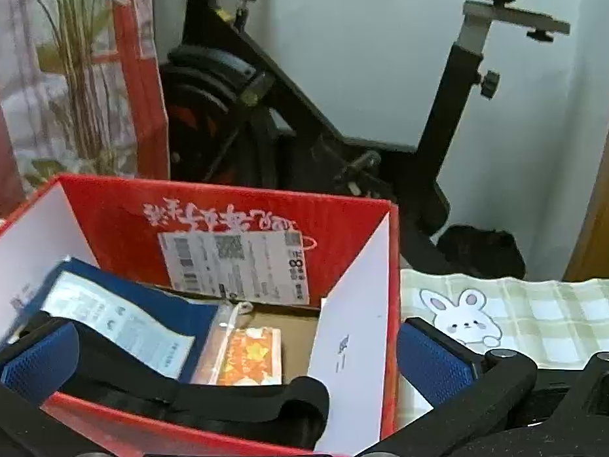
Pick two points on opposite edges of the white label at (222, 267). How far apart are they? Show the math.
Actual size ~ 12.9 cm
Edges: (167, 268), (305, 267)
Apparent size = sqrt((305 - 167)**2 + (268 - 267)**2) = 138 px
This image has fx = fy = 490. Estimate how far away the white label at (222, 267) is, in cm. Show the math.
Depth = focal length * actual size / apparent size = 490 * 12.9 / 138 = 45.8 cm
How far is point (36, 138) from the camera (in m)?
0.830
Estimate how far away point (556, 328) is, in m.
0.397
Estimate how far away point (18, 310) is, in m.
0.372
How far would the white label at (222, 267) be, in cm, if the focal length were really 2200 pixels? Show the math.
Depth = focal length * actual size / apparent size = 2200 * 12.9 / 138 = 205.7 cm
